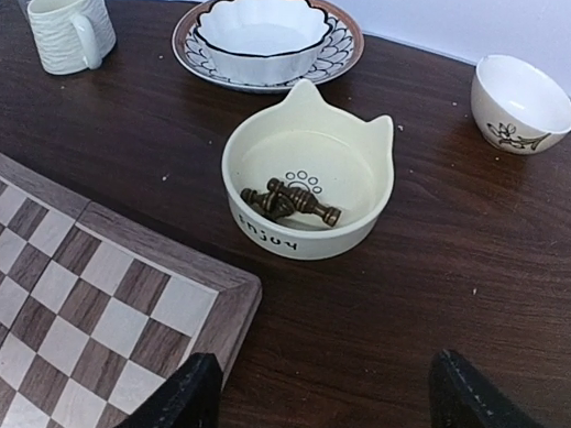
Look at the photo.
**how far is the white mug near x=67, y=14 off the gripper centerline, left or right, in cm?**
left by 27.0

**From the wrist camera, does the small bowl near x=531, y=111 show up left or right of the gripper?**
right

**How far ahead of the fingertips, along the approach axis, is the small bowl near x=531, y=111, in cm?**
30.1

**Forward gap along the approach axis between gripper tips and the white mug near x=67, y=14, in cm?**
28.8

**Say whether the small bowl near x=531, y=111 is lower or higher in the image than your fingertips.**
higher

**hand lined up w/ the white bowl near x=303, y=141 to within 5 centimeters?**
yes

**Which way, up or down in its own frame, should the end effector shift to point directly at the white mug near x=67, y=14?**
up

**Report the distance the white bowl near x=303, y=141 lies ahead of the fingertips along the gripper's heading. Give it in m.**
0.241

